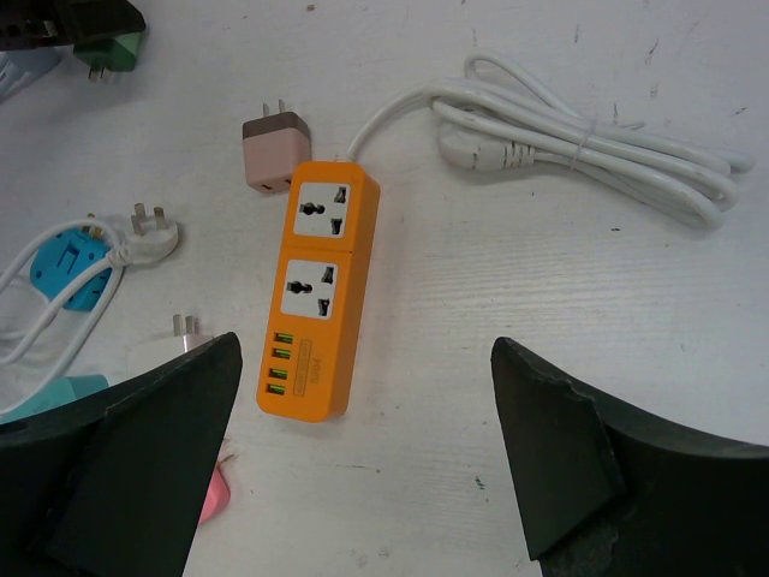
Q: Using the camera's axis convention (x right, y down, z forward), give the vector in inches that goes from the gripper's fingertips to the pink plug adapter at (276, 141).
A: (-2.6, -4.7, 6.3)
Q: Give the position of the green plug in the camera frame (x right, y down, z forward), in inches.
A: (-8.5, -7.5, 14.6)
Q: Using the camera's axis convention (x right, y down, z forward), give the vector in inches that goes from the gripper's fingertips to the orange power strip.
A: (-1.5, 0.5, 5.2)
